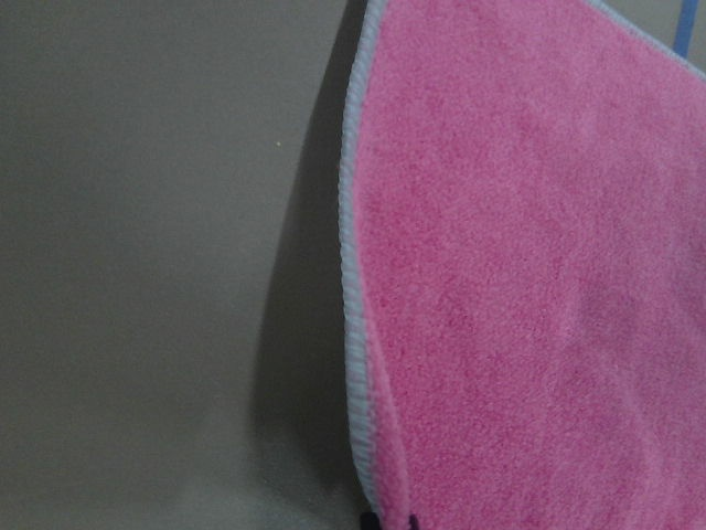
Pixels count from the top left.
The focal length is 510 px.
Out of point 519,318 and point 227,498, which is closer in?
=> point 227,498
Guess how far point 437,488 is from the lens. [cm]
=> 18.1
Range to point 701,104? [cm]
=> 24.4
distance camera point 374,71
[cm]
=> 18.0
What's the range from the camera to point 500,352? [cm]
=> 19.4
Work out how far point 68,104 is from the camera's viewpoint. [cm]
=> 14.3
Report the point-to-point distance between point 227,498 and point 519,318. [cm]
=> 12.2
